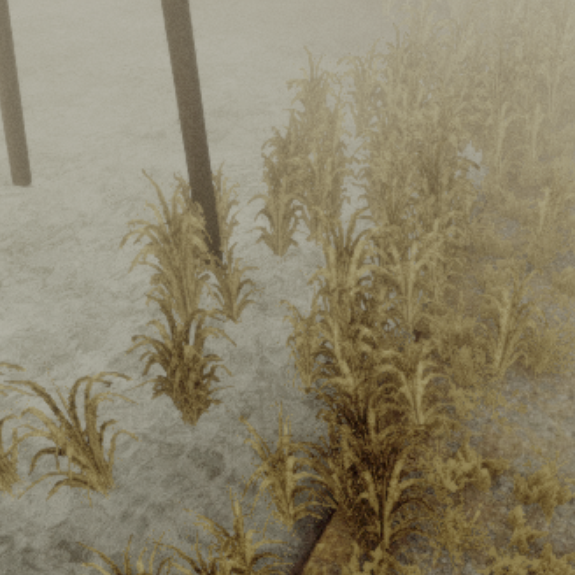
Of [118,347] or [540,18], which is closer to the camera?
[118,347]

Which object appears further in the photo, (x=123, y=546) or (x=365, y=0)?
(x=365, y=0)

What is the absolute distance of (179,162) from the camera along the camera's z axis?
10378 mm

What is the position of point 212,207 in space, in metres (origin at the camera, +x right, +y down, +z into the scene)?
(-0.93, -0.99, 7.42)

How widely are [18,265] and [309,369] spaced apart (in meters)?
4.66

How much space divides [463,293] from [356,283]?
1.89 meters

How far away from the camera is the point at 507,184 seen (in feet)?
29.7

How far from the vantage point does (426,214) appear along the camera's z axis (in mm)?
7289

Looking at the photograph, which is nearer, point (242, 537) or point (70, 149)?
point (242, 537)

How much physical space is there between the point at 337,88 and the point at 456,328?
26.2ft

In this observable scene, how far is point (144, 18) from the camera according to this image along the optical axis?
15818 millimetres

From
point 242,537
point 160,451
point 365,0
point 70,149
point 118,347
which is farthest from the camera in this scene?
point 365,0

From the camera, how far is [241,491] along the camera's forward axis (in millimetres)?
5477

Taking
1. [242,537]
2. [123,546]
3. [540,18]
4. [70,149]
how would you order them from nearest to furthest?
[242,537], [123,546], [70,149], [540,18]

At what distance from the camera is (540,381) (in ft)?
20.1

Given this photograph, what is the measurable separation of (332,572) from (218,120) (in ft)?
30.0

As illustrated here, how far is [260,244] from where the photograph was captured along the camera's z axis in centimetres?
855

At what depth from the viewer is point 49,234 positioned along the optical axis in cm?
879

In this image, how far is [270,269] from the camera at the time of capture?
8.12m

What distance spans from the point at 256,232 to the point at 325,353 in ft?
11.1

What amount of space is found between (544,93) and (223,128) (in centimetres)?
618

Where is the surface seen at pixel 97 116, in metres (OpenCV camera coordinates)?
(-3.68, -3.30, 11.68)

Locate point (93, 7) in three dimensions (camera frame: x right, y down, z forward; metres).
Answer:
(-5.16, -7.47, 16.36)
